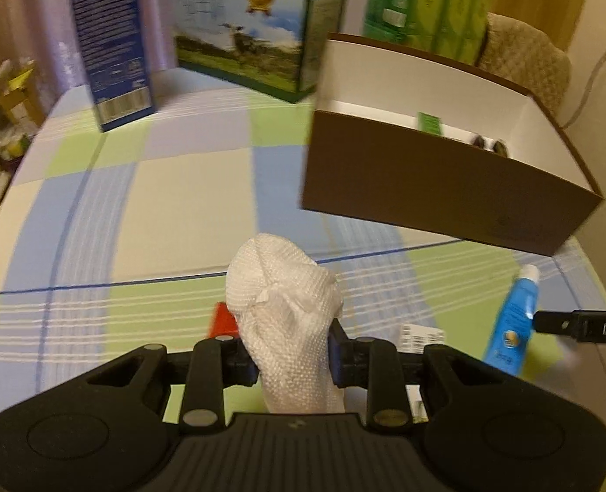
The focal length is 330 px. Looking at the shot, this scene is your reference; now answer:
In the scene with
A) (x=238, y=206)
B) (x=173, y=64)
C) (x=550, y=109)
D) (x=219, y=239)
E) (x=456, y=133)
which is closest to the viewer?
(x=219, y=239)

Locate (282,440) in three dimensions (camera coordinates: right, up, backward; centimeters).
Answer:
(-0.4, -3.7, -5.4)

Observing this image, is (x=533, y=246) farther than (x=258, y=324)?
Yes

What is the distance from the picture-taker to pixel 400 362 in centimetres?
8.7

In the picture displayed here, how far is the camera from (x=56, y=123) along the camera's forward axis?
1.318 feet

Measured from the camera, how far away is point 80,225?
0.978 ft

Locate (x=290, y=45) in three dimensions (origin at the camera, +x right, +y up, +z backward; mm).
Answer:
(-16, 276, -388)

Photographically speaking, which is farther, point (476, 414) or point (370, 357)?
point (370, 357)

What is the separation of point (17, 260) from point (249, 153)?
31.1cm

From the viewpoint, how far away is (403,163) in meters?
0.271

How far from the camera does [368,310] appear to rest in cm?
28.0

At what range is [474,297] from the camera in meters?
0.296

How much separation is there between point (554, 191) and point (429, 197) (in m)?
0.139

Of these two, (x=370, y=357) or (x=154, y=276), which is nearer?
(x=370, y=357)

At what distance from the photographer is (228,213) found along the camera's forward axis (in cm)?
32.8

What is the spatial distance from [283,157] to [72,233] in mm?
263

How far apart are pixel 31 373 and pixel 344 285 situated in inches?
12.06

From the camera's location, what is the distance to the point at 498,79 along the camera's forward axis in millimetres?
388

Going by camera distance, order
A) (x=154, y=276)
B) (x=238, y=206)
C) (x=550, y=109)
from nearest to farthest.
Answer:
(x=154, y=276), (x=238, y=206), (x=550, y=109)

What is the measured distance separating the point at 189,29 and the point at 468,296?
0.572m

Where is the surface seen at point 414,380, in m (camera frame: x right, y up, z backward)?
(0.036, -0.043, -0.094)

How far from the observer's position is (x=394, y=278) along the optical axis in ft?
0.991

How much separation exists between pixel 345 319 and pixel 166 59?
576mm
